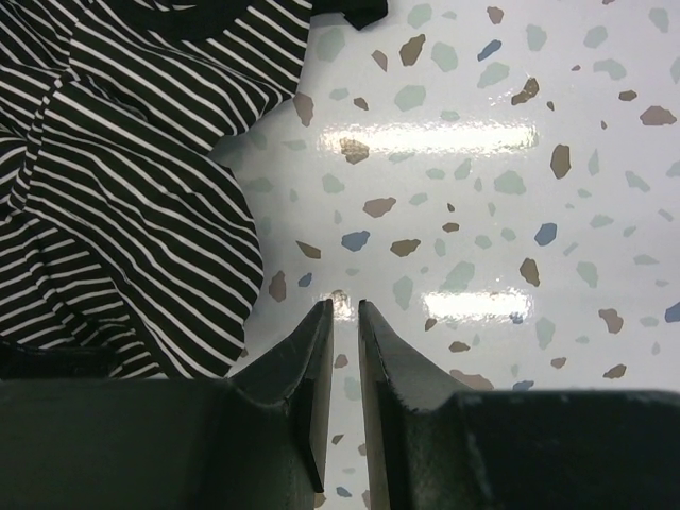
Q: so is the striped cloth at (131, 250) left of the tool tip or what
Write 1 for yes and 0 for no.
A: 1
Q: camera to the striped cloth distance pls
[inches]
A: 8.8
